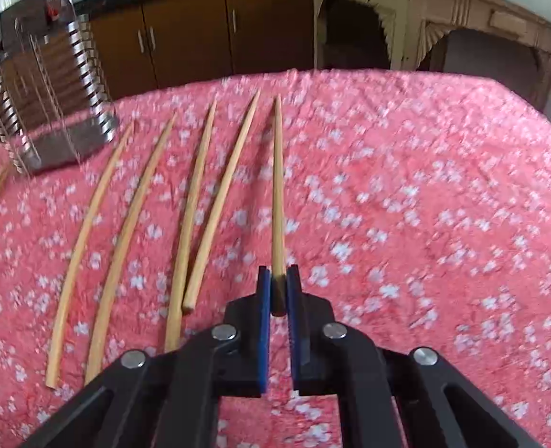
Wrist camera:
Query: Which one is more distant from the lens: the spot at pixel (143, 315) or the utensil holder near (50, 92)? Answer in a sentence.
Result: The farther one is the utensil holder near (50, 92).
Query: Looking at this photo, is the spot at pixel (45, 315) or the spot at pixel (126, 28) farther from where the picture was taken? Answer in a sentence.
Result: The spot at pixel (126, 28) lies farther out.
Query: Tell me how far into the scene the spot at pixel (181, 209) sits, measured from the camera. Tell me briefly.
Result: Approximately 19.7 cm.
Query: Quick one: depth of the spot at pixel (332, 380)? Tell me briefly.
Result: Close to 7.0 cm.
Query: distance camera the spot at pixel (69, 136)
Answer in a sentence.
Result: I'd say 23.1 cm.
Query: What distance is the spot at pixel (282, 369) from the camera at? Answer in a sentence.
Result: That's 12.6 cm.
